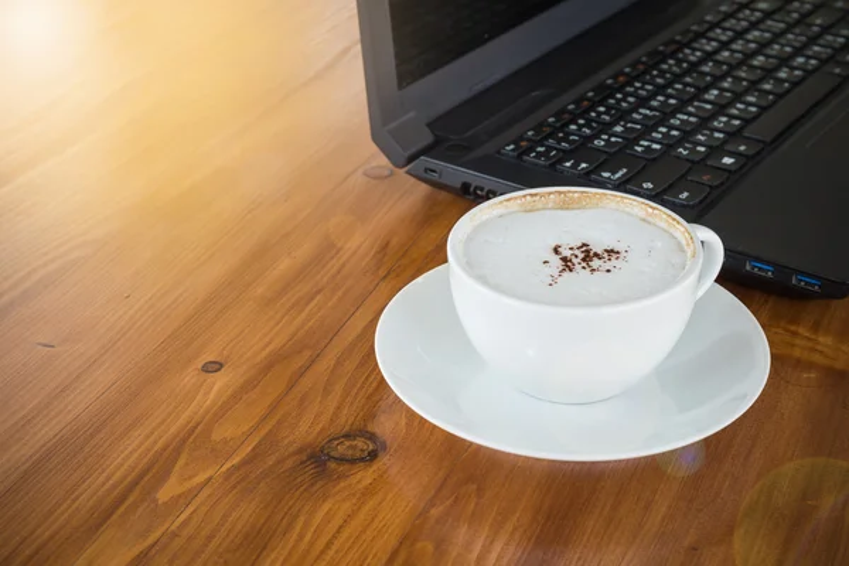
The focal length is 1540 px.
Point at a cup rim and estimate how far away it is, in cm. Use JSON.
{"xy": [546, 306], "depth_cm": 59.1}
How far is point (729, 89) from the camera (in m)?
0.888
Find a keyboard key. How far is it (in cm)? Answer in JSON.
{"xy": [793, 106], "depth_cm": 87.1}
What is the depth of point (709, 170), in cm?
78.3
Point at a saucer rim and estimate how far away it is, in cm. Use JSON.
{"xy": [565, 453], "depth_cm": 58.7}
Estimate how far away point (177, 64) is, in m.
1.004
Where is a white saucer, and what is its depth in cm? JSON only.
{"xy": [570, 430], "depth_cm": 61.0}
